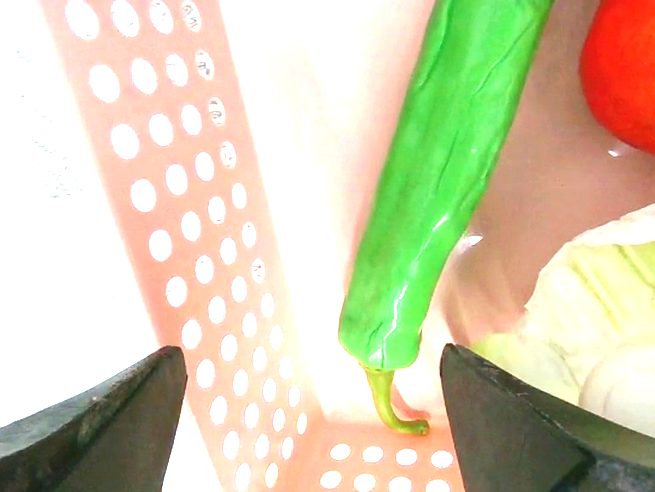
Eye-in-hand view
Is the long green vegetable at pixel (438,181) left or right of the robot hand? Right
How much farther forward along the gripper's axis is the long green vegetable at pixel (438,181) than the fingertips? 4.4 cm
